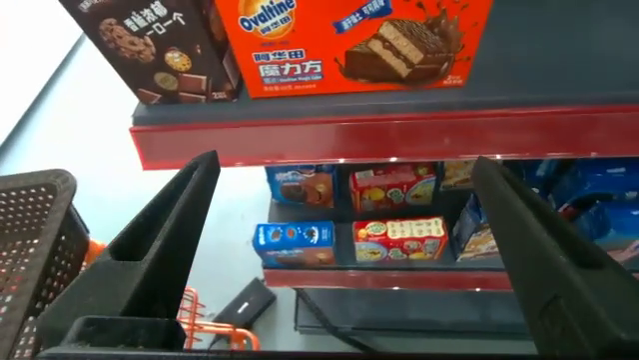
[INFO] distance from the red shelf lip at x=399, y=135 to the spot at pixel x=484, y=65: 9.0 centimeters
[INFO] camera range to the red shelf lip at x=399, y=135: 26.2 centimeters
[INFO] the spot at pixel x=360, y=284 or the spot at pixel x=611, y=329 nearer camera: The spot at pixel x=611, y=329
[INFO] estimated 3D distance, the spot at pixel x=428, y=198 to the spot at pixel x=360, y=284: 20.6 centimeters
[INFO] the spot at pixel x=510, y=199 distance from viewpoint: 10.1 centimeters
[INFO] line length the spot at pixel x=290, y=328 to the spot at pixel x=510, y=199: 103.2 centimeters
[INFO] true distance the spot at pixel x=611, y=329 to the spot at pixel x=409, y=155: 21.3 centimeters
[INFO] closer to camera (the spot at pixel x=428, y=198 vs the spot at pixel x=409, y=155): The spot at pixel x=409, y=155
